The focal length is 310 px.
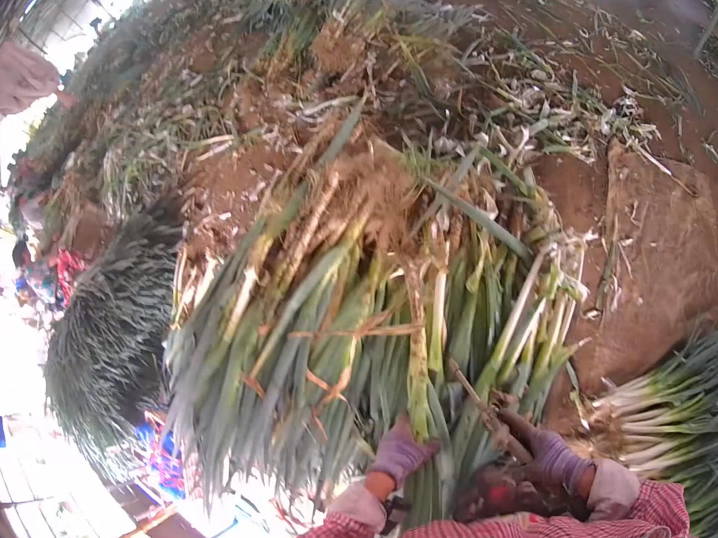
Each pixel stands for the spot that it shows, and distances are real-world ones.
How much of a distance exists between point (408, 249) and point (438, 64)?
1.611 metres

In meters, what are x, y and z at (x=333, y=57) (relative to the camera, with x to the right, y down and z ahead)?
(-0.184, -1.250, 1.502)

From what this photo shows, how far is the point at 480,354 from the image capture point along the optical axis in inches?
26.36

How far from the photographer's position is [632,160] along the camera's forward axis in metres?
1.149

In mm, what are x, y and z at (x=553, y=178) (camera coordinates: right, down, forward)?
(947, -454, 1243)

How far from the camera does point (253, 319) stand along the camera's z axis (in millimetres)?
639

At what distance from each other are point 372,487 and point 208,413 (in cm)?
50.1

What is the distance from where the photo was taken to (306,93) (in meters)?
1.696

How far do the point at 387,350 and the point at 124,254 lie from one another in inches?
73.79

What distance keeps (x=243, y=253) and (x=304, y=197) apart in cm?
24.5

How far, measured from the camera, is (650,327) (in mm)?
906

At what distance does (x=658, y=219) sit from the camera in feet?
3.350

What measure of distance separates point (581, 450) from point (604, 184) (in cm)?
128.7

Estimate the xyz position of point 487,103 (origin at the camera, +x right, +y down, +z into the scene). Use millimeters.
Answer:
(693, -929, 1418)

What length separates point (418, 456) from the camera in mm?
385

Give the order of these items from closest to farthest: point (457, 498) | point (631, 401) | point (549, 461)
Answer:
1. point (549, 461)
2. point (457, 498)
3. point (631, 401)

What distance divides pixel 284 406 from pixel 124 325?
5.547 ft

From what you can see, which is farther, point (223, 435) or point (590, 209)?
point (590, 209)

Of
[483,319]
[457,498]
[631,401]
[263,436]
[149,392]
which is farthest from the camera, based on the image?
[149,392]

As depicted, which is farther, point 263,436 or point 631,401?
point 631,401

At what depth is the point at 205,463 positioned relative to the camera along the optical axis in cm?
66.6

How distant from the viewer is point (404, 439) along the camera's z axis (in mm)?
409

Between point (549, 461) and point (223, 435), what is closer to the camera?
point (549, 461)
